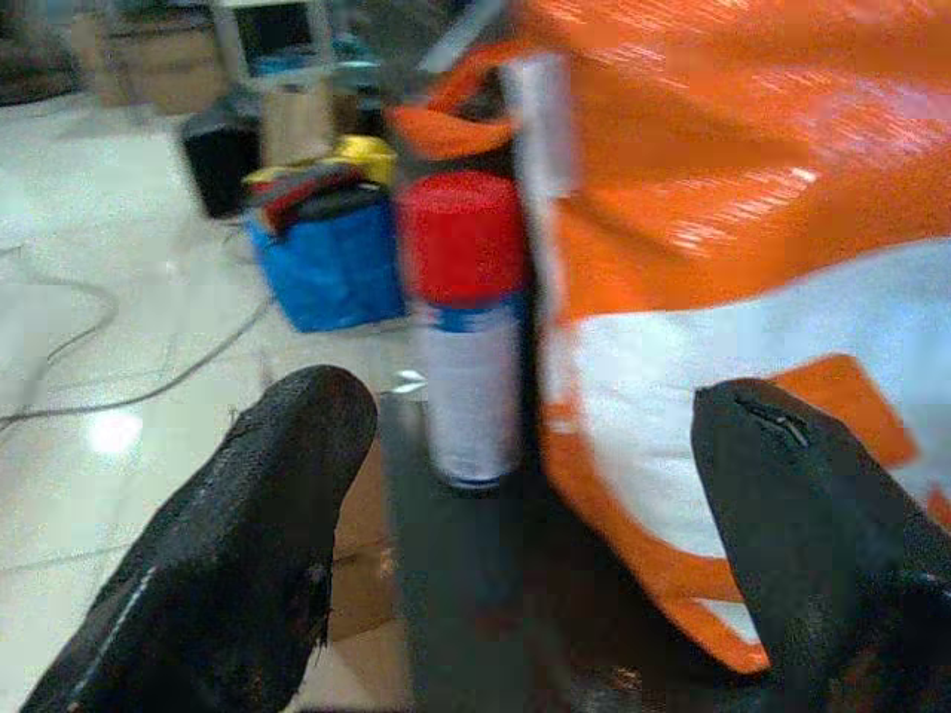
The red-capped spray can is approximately 6.2 cm in width.
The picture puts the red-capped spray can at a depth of 30.2 cm.
